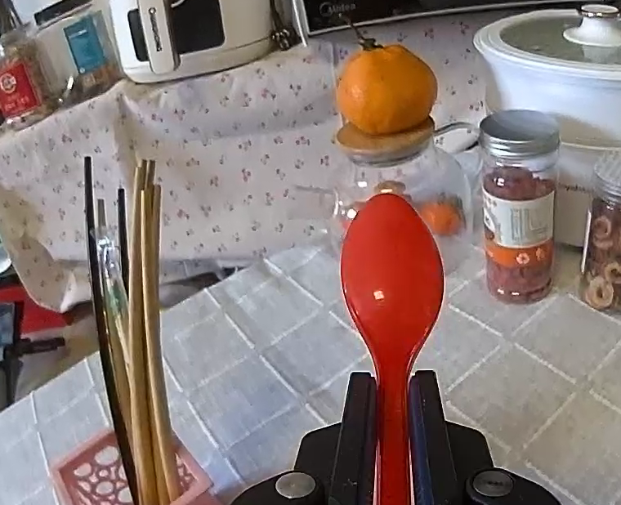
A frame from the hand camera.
Q: Is the point at (278, 29) less than 0.5 meters from the camera? Reply YES or NO.
A: NO
Q: Is the point at (396, 261) less than 0.25 meters from the camera? Reply YES or NO.
A: YES
Q: Is the point at (108, 46) less than 0.5 meters from the camera? Reply YES or NO.
A: NO
